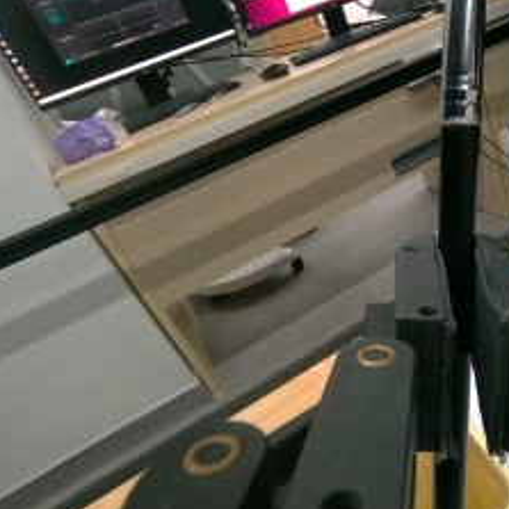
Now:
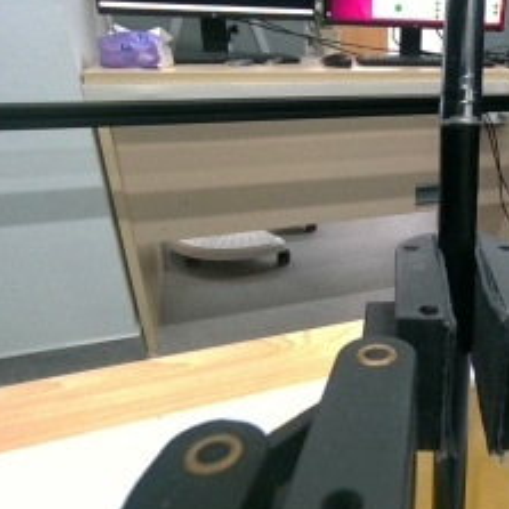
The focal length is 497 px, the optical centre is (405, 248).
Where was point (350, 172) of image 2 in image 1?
[325, 170]
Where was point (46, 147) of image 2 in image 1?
[52, 255]
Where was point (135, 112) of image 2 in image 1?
[117, 202]
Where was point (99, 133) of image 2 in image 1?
[94, 229]
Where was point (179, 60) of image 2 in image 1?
[131, 129]
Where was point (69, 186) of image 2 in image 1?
[85, 281]
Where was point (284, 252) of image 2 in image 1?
[296, 259]
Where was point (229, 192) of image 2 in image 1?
[225, 231]
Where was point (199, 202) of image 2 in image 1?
[203, 249]
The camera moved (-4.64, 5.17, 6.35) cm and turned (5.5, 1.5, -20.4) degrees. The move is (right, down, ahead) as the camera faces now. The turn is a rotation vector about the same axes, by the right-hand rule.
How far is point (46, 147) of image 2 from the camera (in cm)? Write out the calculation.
In image 1: (52, 255)
Lens distortion: small
Corrected for the turn = (52, 255) rotated by (-5.5, -1.5, 20.4) degrees = (46, 175)
Parallax in y = 175 - 147 = 28 px
Pixels from centre = 175 - 248 = -73 px
Depth = (focal length * move down - pixels from centre * move ahead) / parallax = (497 * 5.17 - (-73) * 6.35) / 28 = (2569.49 - (-463.55)) / 28 = 3033.04 / 28 = 108.3 cm
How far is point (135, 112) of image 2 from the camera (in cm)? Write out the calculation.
In image 1: (117, 202)
Lens distortion: small
Corrected for the turn = (117, 202) rotated by (-5.5, -1.5, 20.4) degrees = (130, 149)
Parallax in y = 149 - 112 = 37 px
Pixels from centre = 149 - 248 = -99 px
Depth = (focal length * move down - pixels from centre * move ahead) / parallax = (497 * 5.17 - (-99) * 6.35) / 37 = (2569.49 - (-628.65)) / 37 = 3198.14 / 37 = 86.4 cm
